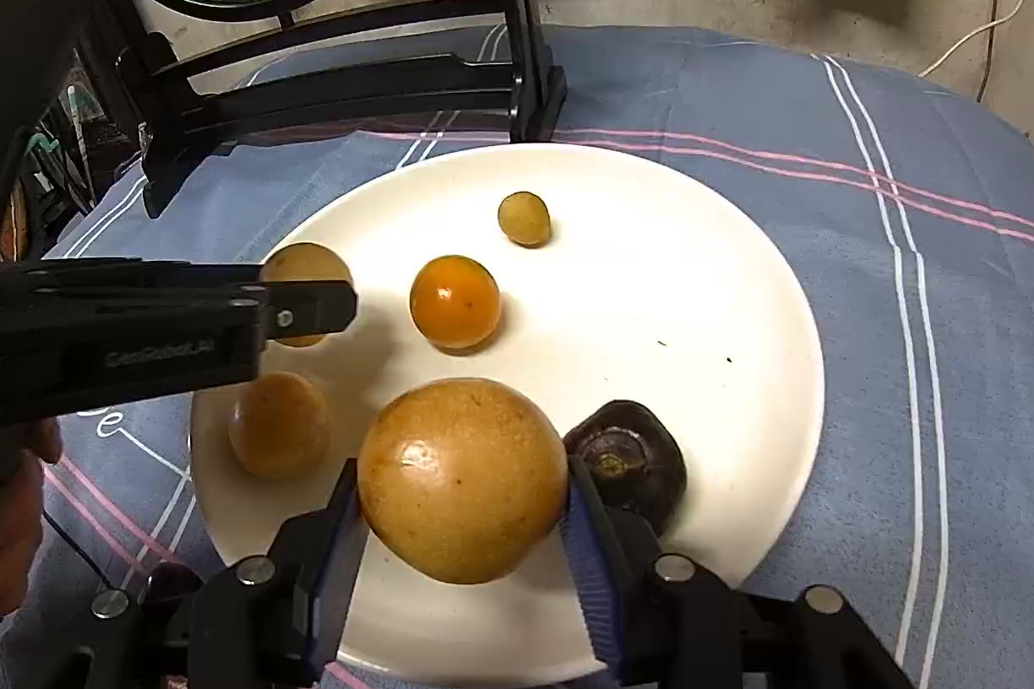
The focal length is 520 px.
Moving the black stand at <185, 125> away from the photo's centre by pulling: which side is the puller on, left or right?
Left
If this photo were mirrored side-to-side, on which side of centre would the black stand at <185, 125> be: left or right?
Right
